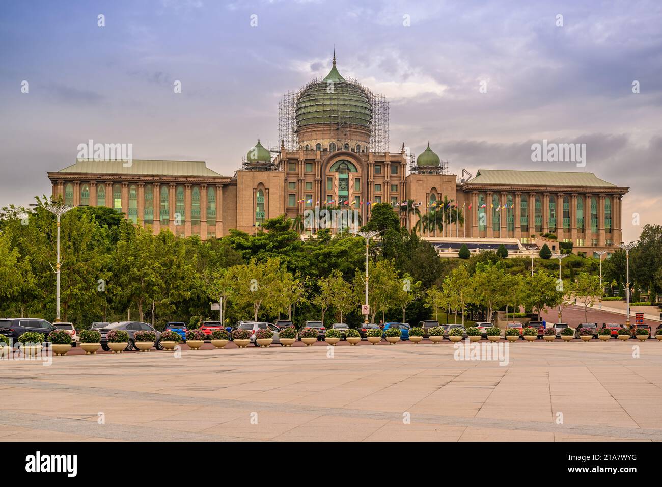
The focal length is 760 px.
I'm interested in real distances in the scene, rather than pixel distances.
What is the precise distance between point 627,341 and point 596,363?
27016mm

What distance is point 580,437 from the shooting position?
13133mm

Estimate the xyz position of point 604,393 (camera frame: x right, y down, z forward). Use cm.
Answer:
(731, 400, 2047)

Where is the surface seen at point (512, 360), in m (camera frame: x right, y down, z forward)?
(8.21, 5.30, 34.66)

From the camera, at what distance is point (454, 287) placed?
2970 inches

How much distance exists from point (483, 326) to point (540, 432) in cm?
4702

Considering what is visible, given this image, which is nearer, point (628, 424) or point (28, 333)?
point (628, 424)

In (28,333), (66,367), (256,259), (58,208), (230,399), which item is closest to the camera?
(230,399)

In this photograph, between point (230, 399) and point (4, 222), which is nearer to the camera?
point (230, 399)

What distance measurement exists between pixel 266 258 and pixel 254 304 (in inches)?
402

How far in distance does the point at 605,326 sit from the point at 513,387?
42920mm

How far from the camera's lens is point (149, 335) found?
41531 millimetres

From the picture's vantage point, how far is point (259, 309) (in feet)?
226

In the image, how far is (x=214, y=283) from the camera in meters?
67.8

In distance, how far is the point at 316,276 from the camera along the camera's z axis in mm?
75812

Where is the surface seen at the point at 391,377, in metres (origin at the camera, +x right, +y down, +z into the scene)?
(2.01, 4.43, 25.31)

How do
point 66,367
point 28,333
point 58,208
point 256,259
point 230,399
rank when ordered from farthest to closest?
point 256,259 → point 58,208 → point 28,333 → point 66,367 → point 230,399

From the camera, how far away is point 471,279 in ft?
251

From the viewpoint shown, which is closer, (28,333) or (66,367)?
(66,367)

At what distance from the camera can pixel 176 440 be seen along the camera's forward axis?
41.1ft

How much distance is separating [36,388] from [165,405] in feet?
18.2

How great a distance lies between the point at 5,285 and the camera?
5203 centimetres
